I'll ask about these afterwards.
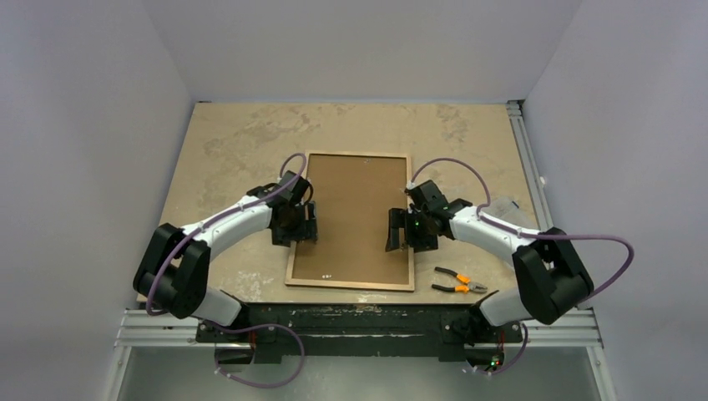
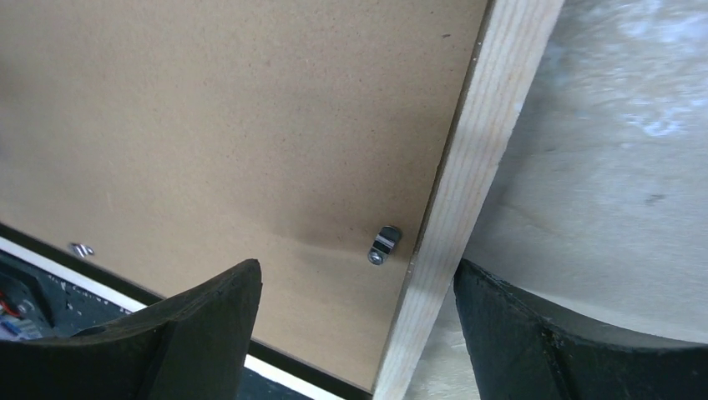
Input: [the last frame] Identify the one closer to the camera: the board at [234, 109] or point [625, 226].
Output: point [625, 226]
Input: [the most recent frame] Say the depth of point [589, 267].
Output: 13.1 centimeters
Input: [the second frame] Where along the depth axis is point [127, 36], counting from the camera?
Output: 14.9 centimeters
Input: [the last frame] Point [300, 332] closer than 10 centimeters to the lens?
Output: nope
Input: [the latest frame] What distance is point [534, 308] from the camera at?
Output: 8.9 centimeters
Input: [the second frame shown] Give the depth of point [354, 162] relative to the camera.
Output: 13.9 centimeters
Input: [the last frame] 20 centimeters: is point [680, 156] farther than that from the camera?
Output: nope
